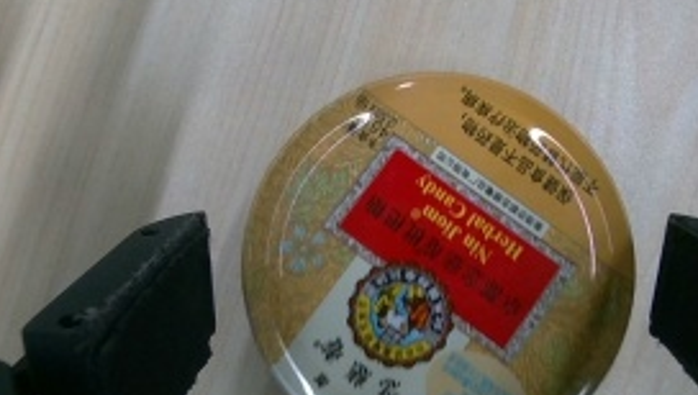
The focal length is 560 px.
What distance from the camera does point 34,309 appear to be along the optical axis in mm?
125

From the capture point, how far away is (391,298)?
9.8cm

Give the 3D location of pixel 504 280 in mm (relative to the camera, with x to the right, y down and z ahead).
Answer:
(28, 15, 98)

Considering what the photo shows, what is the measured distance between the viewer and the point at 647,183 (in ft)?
0.402

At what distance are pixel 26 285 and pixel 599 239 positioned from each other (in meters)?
0.119

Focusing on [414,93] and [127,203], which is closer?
[414,93]

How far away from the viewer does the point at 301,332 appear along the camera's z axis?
9.8 centimetres

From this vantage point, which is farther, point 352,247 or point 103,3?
point 103,3

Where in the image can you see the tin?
(437, 270)

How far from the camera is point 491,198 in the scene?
100mm

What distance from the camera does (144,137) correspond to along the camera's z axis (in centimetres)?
12.9

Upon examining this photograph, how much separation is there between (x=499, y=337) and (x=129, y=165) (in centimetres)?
8.8

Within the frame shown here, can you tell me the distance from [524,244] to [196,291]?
0.057 m

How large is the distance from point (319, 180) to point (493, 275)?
0.036m

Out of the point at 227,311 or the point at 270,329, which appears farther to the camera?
the point at 227,311

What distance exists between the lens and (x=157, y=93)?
0.130 m

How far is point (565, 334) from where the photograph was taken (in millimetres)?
96

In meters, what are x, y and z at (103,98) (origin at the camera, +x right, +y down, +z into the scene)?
(-0.056, -0.022, 0.131)
